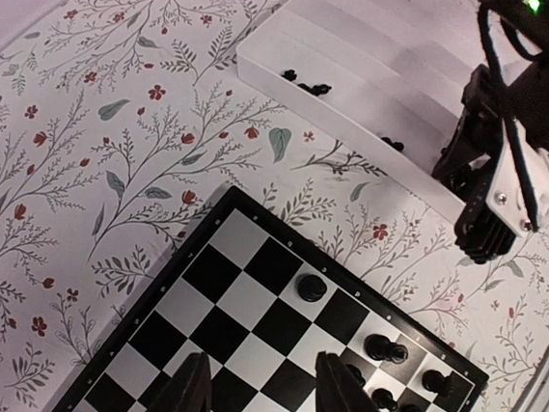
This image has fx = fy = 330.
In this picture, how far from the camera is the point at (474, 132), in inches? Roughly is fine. Its depth is about 8 in.
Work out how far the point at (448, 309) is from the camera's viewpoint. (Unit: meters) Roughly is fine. About 0.25 m.
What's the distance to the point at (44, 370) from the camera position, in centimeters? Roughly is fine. Maybe 21 cm.
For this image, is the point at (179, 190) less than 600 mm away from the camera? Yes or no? yes
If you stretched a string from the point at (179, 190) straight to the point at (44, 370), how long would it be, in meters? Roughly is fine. It comes to 0.20 m.
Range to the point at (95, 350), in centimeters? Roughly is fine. The point at (95, 350) sits about 22 cm away.
